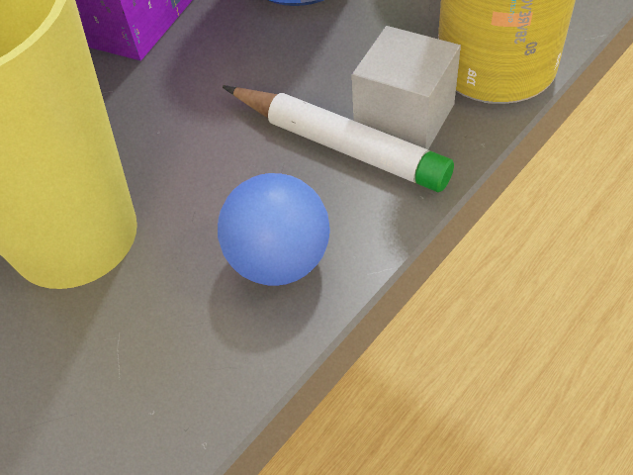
Prompt: how far is the ball at (x=273, y=229) from the marker at (x=350, y=138) in real life
Measure in inches.
Response: 2.8 inches

Prompt: Looking at the picture, what's the actual width of the marker at (x=350, y=138)? Measure in inches.
Response: 0.5 inches

Prompt: From the camera, how far is the ball at (x=273, y=229)? Measure in inches.
Response: 9.2 inches

Prompt: how wide the ball at (x=273, y=229) is? Measure in inches.
Response: 1.5 inches

